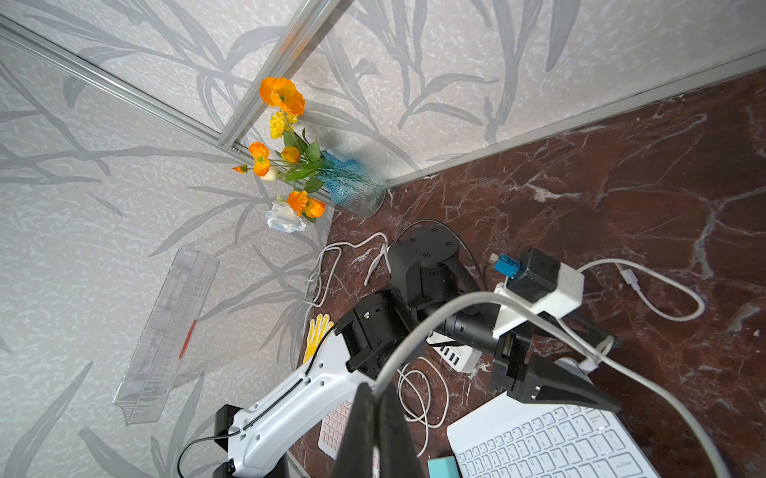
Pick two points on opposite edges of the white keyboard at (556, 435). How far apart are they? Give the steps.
Real size ≈ 22.7 cm
Edge pixels: (447, 435), (629, 435)
Size in pixels = 629 - 447 = 182 px
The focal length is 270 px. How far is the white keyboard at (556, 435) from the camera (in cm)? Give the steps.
Distance = focal length · real size / size in pixels = 270 · 22.7 / 182 = 33.7 cm
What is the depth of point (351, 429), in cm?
7.2
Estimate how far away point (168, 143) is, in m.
0.704
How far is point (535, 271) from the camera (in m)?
0.209
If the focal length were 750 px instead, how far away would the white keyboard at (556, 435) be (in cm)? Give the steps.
Distance = focal length · real size / size in pixels = 750 · 22.7 / 182 = 93.5 cm
